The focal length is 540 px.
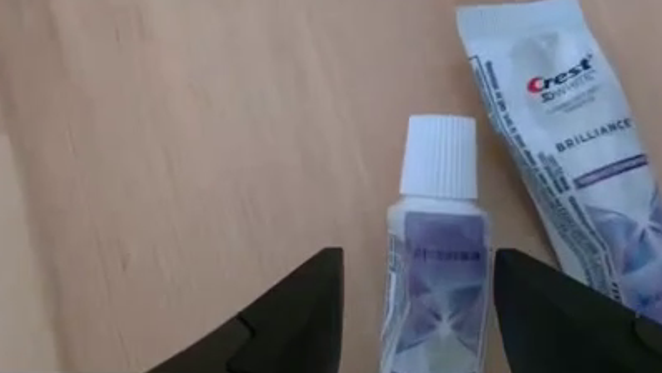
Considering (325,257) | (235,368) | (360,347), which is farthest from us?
(360,347)

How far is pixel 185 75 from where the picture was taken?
0.475 ft

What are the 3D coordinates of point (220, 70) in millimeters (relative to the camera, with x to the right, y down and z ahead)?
(-29, -30, 144)

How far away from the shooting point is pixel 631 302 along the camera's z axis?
0.10 meters

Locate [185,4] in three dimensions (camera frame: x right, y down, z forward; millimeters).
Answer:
(-39, -49, 147)

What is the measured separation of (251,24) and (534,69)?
7.4 centimetres

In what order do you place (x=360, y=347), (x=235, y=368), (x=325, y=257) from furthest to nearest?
(x=360, y=347), (x=325, y=257), (x=235, y=368)

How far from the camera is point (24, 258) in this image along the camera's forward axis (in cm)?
14.4

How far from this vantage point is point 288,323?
74 mm

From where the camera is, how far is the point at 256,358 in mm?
65

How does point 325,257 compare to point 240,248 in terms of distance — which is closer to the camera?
point 325,257

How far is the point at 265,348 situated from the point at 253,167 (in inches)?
3.03

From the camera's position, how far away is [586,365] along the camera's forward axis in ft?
0.22

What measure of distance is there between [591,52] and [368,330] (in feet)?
0.27

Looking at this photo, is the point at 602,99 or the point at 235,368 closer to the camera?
the point at 235,368

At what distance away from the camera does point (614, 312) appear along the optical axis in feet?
0.24

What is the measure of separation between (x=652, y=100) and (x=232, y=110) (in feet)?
0.35

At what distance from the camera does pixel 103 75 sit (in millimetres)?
148

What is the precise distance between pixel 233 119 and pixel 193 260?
0.04m

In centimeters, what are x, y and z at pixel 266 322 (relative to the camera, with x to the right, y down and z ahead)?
(-0.9, 1.9, 7.5)

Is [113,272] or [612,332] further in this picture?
[113,272]

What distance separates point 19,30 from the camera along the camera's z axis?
0.15 metres

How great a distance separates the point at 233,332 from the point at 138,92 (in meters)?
0.09
